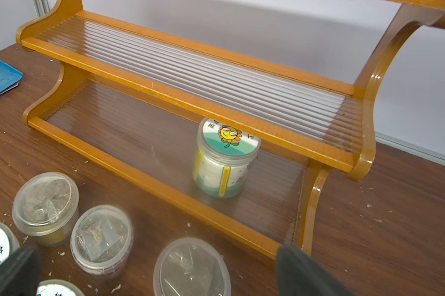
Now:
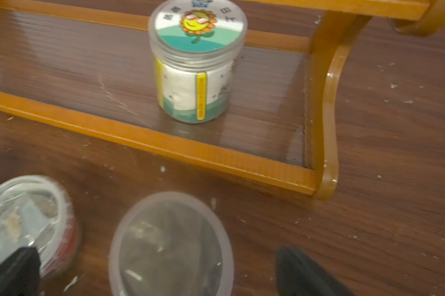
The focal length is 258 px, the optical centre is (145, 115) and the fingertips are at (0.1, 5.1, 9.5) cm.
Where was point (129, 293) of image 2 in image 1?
[165, 292]
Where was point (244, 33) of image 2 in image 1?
[257, 148]
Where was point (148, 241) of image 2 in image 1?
[179, 265]
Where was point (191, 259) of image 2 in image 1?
[205, 283]
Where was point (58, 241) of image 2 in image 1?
[124, 252]
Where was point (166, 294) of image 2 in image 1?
out of view
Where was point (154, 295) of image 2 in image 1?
out of view
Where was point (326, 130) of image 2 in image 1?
[307, 225]
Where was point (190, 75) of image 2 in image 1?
[219, 166]
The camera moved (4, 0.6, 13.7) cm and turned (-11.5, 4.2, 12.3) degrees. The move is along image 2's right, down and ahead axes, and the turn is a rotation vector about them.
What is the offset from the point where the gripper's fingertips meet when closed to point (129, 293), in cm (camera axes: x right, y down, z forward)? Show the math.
Match in image 1: (165, 292)
Lens distortion: small
Without the rotation = (165, 292) rotated by (11.5, -4.2, -12.3) degrees = (173, 218)
Disparity in y = 218 - 293 = -75 px
Pixels from centre = 218 - 115 = 103 px
Depth = (focal length * move down - pixels from centre * move ahead) / disparity = (258 * 0.6 - 103 * 13.7) / (-75) = (154.8 - 1411.1) / (-75) = -1256.3 / (-75) = 16.8 cm
Right of the camera ≈ -1.0 cm
Down from the camera ≈ 10.9 cm
From the fingertips = (right, down, depth) - fingertips = (-1.0, 10.9, 16.8) - (0.1, 5.1, 9.5) = (-1.1, 5.8, 7.3) cm
If I closed now, would that point be between the fingertips? no
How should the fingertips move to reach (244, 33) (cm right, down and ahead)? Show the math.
Match in image 1: (257, 148)
Lens distortion: small, but non-square pixels can throw off triangulation
Depth by eye ≈ 22.4 cm
Right of the camera ≈ 8.6 cm
Down from the camera ≈ -6.7 cm
From the fingertips = (right, down, depth) - fingertips = (8.6, -6.7, 22.4) - (0.1, 5.1, 9.5) = (8.5, -11.8, 12.9) cm
If I closed now, would that point be between the fingertips? no
